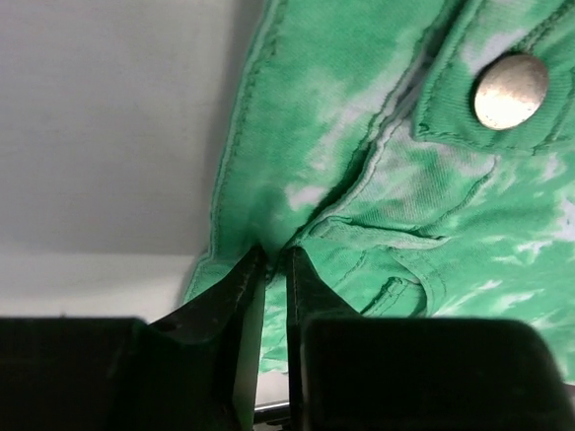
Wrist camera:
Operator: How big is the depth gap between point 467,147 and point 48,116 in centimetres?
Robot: About 4.1 centimetres
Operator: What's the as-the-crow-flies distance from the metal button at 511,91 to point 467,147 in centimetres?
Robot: About 2.2 centimetres
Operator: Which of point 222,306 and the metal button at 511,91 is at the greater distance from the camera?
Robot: The metal button at 511,91
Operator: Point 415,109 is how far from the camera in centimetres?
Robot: About 11.9 centimetres
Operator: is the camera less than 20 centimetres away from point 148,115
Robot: Yes
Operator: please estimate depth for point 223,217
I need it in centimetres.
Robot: About 13.2 centimetres
